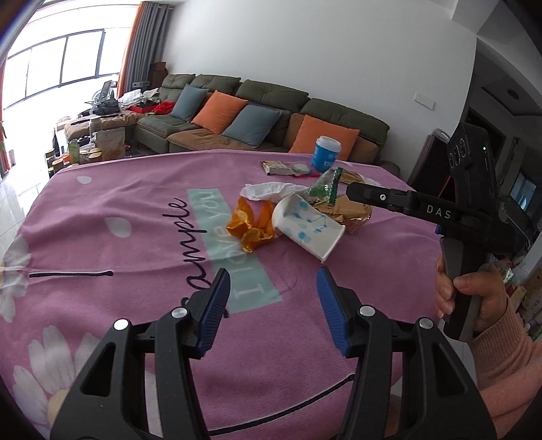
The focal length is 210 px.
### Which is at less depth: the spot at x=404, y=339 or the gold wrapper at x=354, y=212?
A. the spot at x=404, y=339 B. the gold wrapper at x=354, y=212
A. the spot at x=404, y=339

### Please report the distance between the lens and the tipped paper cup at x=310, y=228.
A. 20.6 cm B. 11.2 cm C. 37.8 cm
A. 20.6 cm

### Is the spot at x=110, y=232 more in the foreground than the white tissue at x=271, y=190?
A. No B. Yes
B. Yes

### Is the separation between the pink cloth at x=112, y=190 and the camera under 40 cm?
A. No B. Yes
B. Yes

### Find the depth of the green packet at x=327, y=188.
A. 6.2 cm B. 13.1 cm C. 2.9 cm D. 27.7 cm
D. 27.7 cm

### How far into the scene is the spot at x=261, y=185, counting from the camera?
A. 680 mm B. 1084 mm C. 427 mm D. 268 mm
D. 268 mm

